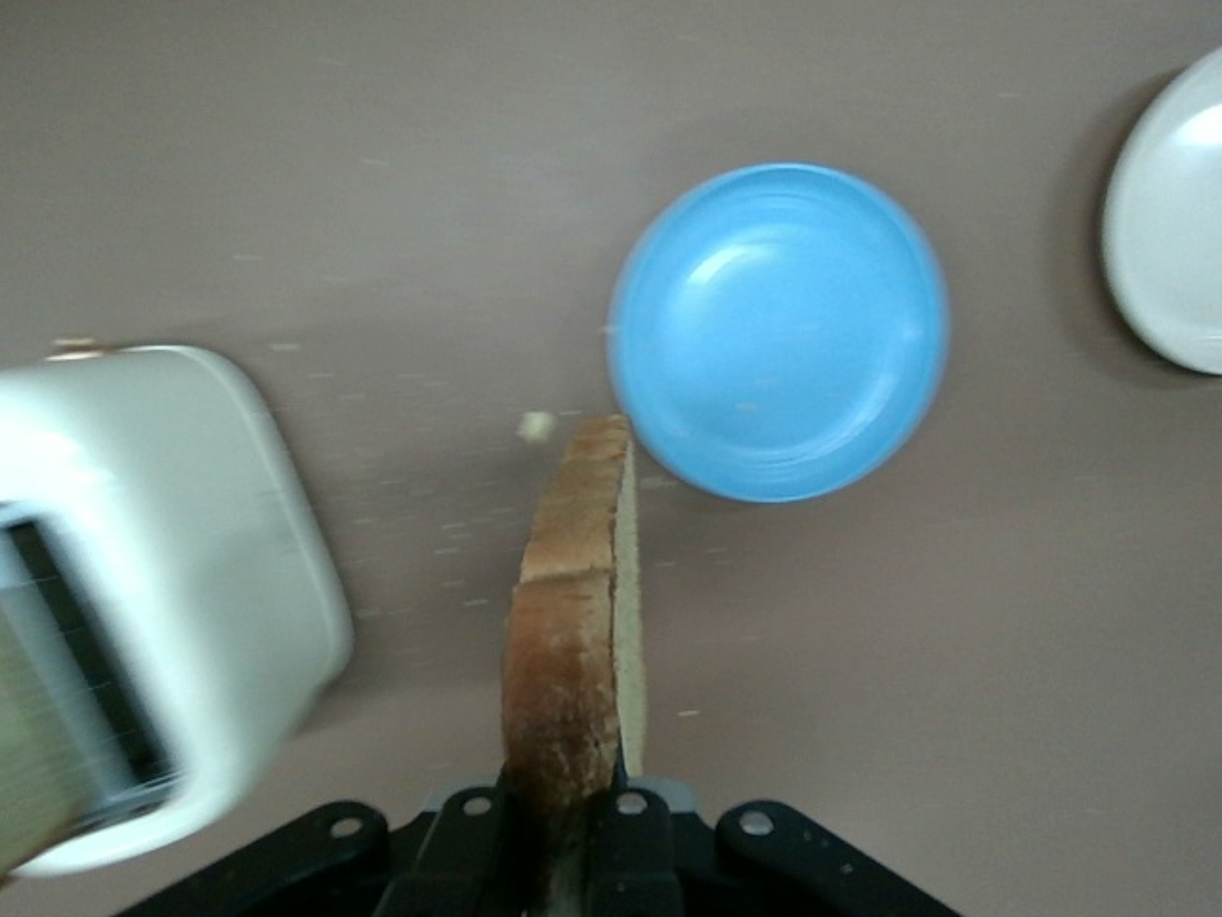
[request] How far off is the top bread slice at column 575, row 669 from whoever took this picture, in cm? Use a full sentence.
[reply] The camera is separated from the top bread slice at column 575, row 669 by 11.5 centimetres.
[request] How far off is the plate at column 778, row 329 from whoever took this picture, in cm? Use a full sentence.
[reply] The camera is separated from the plate at column 778, row 329 by 45.3 centimetres.
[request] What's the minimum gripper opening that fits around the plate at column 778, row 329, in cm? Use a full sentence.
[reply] The real-world width of the plate at column 778, row 329 is close to 20.5 centimetres.
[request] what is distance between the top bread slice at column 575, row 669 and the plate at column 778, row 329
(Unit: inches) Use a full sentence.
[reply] The direct distance between the top bread slice at column 575, row 669 and the plate at column 778, row 329 works out to 14.7 inches.
